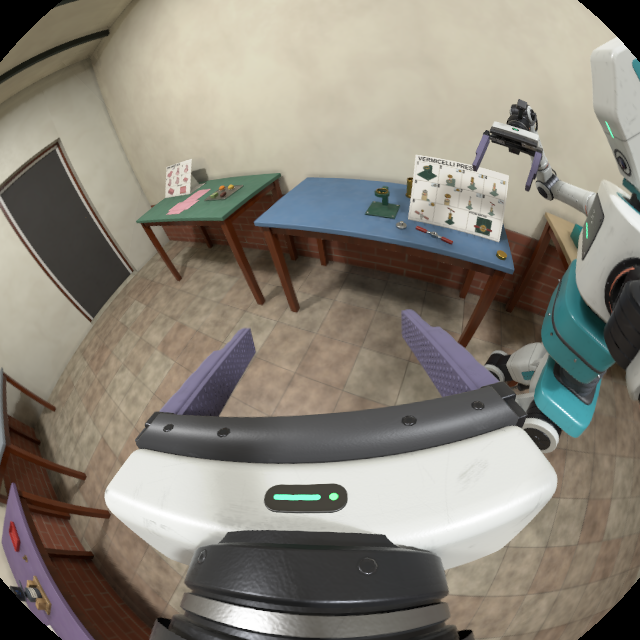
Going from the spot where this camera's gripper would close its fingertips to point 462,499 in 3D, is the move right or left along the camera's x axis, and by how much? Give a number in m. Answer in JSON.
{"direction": "right", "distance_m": 0.025}

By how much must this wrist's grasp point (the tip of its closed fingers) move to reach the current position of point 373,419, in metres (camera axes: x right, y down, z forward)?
(0.011, 0.020, -0.138)

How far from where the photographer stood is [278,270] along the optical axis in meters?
1.424

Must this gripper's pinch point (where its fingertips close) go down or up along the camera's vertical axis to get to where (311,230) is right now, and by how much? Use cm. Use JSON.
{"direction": "up", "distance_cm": 40.9}

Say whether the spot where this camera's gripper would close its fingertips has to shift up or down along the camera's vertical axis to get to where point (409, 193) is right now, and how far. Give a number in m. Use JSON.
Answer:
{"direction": "up", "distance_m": 0.654}

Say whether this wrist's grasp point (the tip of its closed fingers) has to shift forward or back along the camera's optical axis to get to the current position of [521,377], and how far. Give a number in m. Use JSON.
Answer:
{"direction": "forward", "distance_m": 0.458}

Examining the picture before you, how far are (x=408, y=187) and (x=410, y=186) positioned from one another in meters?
0.014

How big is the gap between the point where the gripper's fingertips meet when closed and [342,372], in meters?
1.233

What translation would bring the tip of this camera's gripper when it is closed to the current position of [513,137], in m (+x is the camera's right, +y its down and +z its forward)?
(0.464, -0.453, 0.142)

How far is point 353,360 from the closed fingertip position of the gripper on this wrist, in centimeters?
126.3

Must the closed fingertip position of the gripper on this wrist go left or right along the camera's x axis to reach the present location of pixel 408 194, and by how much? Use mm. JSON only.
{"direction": "right", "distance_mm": 447}

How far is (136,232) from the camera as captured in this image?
7.776 feet

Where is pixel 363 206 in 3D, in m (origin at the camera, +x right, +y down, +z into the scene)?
(0.209, -0.546, 1.094)

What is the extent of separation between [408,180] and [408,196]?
8.9 cm

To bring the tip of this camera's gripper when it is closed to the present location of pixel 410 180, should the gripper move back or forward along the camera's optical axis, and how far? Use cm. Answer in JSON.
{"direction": "forward", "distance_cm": 82.5}

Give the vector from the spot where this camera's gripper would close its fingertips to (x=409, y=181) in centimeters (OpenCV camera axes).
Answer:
(43.8, -69.7, 83.2)

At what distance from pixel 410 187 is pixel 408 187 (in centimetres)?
1.2

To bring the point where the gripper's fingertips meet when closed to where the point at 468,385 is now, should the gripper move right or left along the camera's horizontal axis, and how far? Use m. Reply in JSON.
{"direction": "right", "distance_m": 0.059}

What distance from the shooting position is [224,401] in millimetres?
142

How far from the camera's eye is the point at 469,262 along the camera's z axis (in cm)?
84.9
